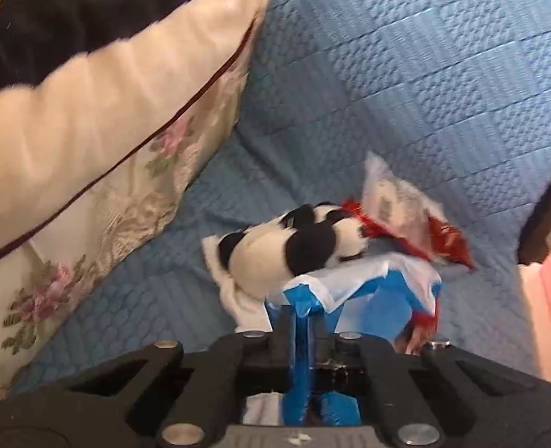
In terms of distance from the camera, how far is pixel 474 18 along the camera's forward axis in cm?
31.7

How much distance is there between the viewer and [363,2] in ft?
1.12

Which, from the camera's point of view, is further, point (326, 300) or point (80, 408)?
point (326, 300)

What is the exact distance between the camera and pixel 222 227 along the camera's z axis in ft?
1.10

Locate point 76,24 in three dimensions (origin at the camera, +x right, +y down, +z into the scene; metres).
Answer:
(-0.120, -0.116, 0.194)

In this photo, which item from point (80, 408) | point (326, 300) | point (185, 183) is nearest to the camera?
point (80, 408)

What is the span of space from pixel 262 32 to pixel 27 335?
34.0 cm

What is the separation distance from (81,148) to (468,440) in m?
0.21

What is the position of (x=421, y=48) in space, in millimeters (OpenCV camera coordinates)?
(142, -173, 348)

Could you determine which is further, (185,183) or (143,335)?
(185,183)

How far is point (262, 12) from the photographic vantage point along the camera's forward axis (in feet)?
1.20

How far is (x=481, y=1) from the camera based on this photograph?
0.30 metres

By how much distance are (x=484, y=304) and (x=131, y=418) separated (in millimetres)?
357

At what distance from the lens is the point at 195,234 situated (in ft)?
1.06

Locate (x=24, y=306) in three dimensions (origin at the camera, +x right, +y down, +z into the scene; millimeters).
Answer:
(-145, 47, 194)

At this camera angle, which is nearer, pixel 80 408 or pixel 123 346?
pixel 80 408

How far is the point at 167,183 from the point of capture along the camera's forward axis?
12.36 inches

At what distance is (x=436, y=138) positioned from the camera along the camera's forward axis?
38.9 cm

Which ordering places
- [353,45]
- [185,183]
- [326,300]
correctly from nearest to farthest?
[326,300] → [185,183] → [353,45]

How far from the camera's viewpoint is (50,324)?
0.724 ft

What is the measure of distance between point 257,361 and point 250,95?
0.36 meters

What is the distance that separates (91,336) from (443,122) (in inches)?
14.69

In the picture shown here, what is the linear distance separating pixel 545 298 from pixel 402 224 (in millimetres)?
208
